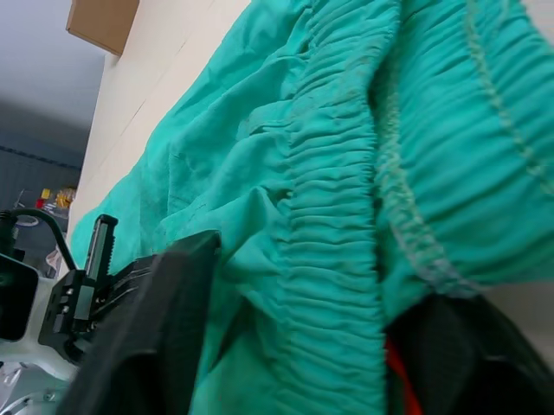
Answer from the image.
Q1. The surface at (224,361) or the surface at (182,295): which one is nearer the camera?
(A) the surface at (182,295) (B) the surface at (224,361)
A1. (A) the surface at (182,295)

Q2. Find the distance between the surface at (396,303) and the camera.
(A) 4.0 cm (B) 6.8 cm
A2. (B) 6.8 cm

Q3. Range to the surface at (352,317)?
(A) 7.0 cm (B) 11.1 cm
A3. (A) 7.0 cm

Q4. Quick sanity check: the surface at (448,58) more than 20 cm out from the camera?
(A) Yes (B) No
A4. (B) No

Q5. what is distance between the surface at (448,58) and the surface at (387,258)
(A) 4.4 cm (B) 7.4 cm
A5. (A) 4.4 cm

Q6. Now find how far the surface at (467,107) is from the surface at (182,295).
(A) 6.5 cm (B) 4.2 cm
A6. (A) 6.5 cm

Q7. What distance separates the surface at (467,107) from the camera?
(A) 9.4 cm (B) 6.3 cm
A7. (B) 6.3 cm

